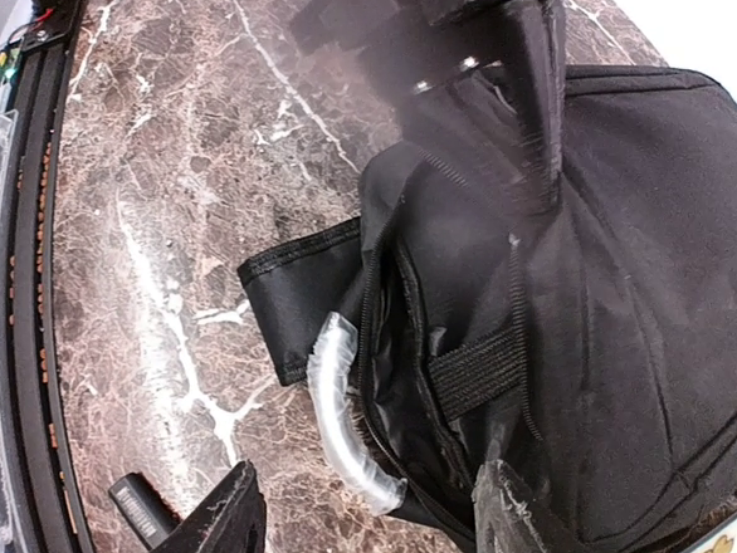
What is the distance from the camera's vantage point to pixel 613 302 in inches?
8.46

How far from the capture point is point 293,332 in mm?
228

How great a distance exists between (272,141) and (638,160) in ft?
0.893

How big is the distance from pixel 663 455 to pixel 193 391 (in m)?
0.276

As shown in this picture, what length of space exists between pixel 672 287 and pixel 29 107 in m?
0.558

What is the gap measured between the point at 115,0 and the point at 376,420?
1.733 ft

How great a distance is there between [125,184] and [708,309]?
0.424 meters

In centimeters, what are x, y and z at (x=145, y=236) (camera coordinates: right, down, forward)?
(-15.8, -2.8, 27.7)

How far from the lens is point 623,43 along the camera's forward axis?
42.4 centimetres

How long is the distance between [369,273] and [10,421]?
0.272 metres

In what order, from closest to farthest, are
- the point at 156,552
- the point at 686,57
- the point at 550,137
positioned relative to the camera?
the point at 156,552
the point at 550,137
the point at 686,57

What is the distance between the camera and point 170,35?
1.161 ft

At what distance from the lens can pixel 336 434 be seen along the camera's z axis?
197mm

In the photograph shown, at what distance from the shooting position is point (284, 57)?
351 mm

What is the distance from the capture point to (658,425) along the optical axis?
19.0 centimetres

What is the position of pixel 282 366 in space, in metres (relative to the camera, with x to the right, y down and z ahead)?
(-0.047, 0.049, 0.230)

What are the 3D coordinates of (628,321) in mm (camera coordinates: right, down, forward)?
(146, 26, 211)

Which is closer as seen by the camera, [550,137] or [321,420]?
[550,137]

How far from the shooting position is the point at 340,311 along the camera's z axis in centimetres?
22.1

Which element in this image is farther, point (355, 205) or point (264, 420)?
point (355, 205)

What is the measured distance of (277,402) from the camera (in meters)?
0.249

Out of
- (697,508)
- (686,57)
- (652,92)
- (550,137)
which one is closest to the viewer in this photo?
(550,137)

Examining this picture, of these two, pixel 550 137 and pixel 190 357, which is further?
pixel 190 357
